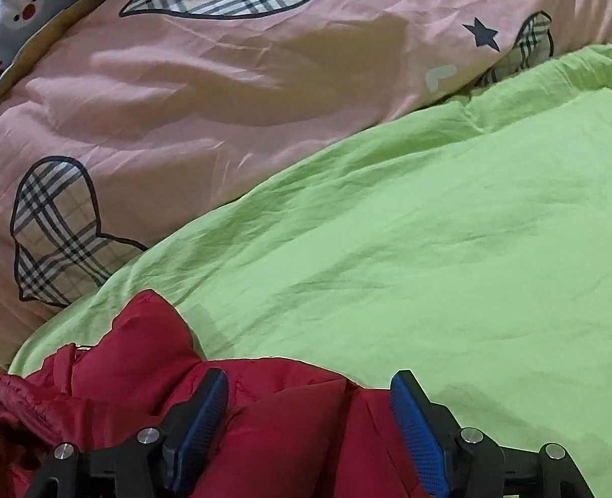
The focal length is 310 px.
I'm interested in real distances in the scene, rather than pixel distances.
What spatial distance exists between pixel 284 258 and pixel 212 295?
0.211 ft

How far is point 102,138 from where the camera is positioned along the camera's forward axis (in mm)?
212

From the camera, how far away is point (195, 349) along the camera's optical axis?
0.20m

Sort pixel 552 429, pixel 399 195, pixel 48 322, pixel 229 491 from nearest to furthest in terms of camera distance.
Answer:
pixel 229 491 → pixel 552 429 → pixel 399 195 → pixel 48 322

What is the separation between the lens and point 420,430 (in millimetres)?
75

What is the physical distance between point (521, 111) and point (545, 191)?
0.12m

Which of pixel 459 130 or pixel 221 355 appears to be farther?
pixel 459 130

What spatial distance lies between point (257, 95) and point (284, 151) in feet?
0.18

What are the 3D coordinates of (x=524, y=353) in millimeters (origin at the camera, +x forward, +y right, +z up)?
(113, 103, -45)

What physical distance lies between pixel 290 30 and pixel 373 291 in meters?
0.21

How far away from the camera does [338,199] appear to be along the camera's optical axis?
23.7 centimetres

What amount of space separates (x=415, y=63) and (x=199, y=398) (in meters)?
0.29

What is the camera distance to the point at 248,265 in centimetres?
23.3

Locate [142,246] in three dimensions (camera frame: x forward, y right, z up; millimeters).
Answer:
(267, -156, 6)

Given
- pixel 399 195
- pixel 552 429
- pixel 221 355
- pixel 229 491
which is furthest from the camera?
pixel 399 195

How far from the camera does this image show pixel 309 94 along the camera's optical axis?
24.1cm

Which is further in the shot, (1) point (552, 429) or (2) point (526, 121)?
(2) point (526, 121)

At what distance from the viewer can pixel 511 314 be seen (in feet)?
0.42

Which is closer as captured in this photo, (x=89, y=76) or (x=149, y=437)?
(x=149, y=437)

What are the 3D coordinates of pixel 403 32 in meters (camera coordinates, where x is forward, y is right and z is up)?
(0.216, 0.084, 0.195)

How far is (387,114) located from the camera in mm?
258

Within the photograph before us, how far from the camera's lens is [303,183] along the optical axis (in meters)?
0.25
